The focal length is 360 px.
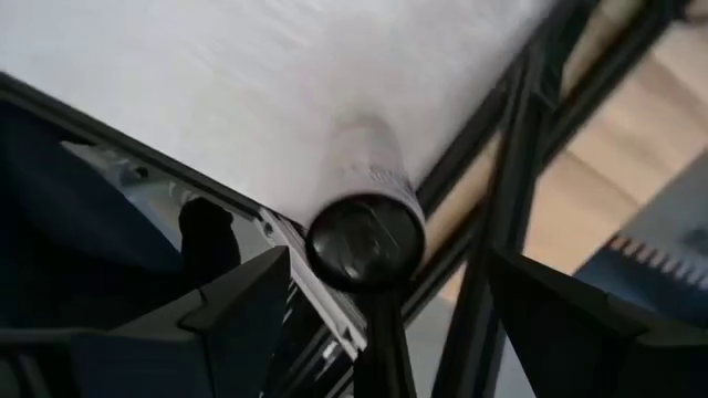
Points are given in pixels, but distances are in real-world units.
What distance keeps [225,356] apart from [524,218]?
176mm

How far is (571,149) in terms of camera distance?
315 millimetres

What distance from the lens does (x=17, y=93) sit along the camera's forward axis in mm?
256

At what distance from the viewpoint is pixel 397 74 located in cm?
25.2

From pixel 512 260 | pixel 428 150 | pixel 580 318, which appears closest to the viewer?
pixel 580 318

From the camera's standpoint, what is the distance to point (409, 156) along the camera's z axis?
0.921 feet

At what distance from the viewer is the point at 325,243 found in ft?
0.528

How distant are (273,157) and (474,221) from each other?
17.7 centimetres

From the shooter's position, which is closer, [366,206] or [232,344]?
[232,344]

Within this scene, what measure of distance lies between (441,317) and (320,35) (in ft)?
0.886

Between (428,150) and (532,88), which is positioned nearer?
(532,88)

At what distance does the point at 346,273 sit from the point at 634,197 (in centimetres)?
31.5

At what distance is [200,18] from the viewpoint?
9.22 inches

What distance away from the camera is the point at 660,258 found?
53.87 inches

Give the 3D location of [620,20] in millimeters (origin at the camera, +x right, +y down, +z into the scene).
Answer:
(182, -125, 247)

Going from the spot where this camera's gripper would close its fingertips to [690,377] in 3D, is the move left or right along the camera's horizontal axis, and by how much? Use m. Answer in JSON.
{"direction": "right", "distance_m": 0.035}

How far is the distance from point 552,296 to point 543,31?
0.743 feet

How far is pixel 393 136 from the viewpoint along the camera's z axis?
0.887 feet

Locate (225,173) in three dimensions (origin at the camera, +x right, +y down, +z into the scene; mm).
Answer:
(-106, -22, 287)

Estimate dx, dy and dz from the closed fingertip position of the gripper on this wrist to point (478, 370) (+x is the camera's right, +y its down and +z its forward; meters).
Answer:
(0.038, 0.050, 0.035)

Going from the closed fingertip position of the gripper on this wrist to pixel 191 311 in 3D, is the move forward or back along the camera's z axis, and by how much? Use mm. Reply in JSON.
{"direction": "back", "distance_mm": 44}

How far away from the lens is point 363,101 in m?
0.261

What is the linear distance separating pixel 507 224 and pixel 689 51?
0.241m

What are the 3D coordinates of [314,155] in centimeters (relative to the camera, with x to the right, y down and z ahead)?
(-3.3, -3.5, 28.0)

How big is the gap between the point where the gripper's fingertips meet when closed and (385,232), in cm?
4.9

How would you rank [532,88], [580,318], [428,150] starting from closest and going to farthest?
1. [580,318]
2. [532,88]
3. [428,150]

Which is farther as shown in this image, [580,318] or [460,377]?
[460,377]
